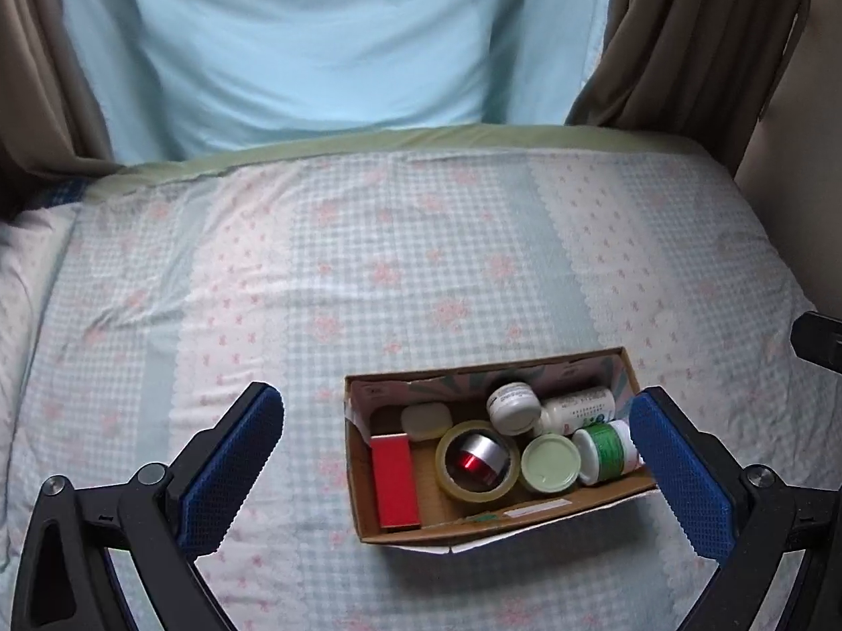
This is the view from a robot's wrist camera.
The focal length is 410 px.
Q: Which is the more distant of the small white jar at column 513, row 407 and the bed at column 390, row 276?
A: The bed
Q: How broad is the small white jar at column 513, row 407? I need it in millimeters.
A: 57 mm
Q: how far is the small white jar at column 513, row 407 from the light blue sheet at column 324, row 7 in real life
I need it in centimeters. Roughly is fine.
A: 86 cm
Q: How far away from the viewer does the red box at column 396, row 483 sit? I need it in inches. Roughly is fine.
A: 16 in
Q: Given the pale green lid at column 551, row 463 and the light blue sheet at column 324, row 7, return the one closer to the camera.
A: The pale green lid
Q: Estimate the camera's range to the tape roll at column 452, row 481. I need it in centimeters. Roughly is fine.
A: 40 cm
